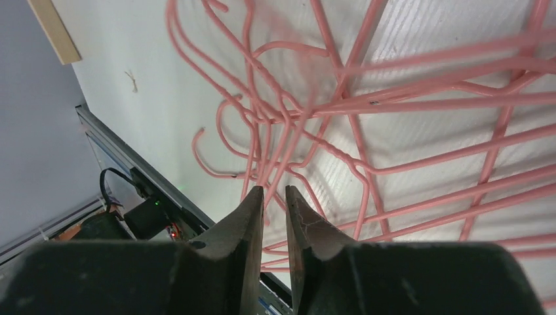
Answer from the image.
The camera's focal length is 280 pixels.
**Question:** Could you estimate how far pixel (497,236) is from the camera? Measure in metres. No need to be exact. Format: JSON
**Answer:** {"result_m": 0.16}

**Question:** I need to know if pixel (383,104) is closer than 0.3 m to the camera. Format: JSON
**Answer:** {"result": true}

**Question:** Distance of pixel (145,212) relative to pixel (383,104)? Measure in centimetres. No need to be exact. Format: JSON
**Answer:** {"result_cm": 45}

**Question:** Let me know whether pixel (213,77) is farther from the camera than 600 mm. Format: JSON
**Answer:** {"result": false}

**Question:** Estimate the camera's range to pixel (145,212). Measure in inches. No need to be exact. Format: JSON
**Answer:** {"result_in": 19}

